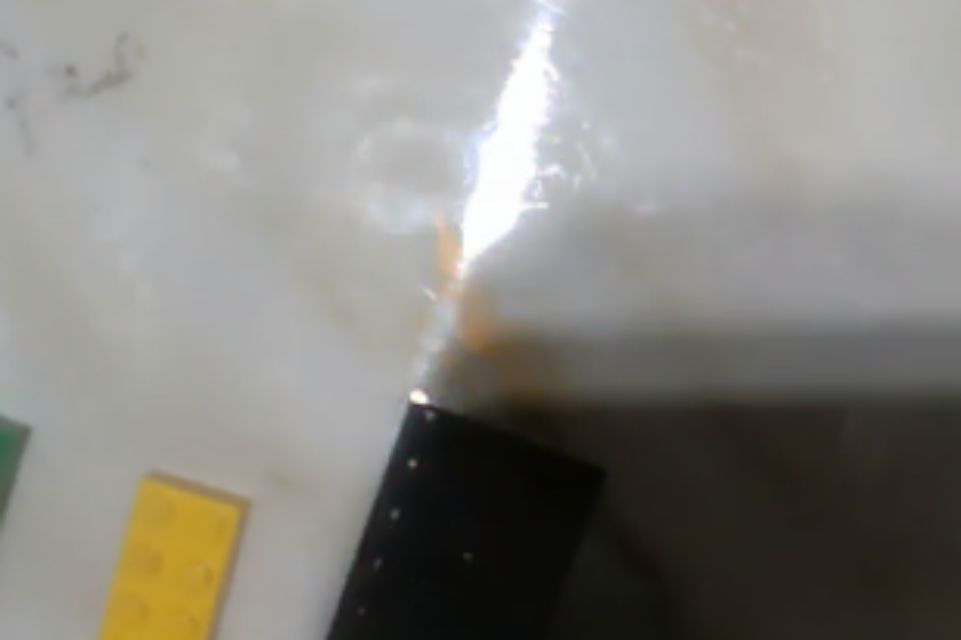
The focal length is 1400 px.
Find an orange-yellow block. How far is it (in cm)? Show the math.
Location: (185, 532)
Edge pixels: (115, 572), (220, 601)
Size in pixels = sqrt((220 - 115)^2 + (601 - 572)^2) = 109 px
Real size: about 1.6 cm
Distance = focal length * real size / size in pixels = 1400 * 1.6 / 109 = 20.6 cm
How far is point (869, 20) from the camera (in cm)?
20.5
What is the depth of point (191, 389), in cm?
21.6
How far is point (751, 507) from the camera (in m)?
0.218
